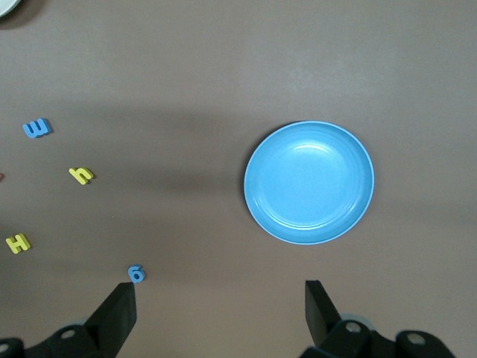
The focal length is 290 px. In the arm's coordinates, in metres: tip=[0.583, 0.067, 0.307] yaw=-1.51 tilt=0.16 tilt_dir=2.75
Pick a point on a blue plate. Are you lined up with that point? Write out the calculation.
Blue plate: pixel (308, 186)
Spot straight below the gripper: (244, 167)
Gap right in the image ≈ 0.101 m
Gap up in the image ≈ -0.028 m
Image right, in the arm's axes = (cos(yaw), sin(yaw)) = (cos(-1.51), sin(-1.51)) = (0.061, -0.998)
Image up, in the arm's axes = (-sin(yaw), cos(yaw)) = (0.998, 0.061)
Move = gap right × image right + gap up × image up = 0.101 × (0.061, -0.998) + (-0.028) × (0.998, 0.061) = (-0.022, -0.103) m
Target = tip + move = (0.583, 0.067) + (-0.022, -0.103) = (0.561, -0.036) m
Length of the move = √((-0.022)² + (-0.103)²) = 0.105 m
Lined up (within 0.02 m)? 0.105 ≥ 0.02, so no
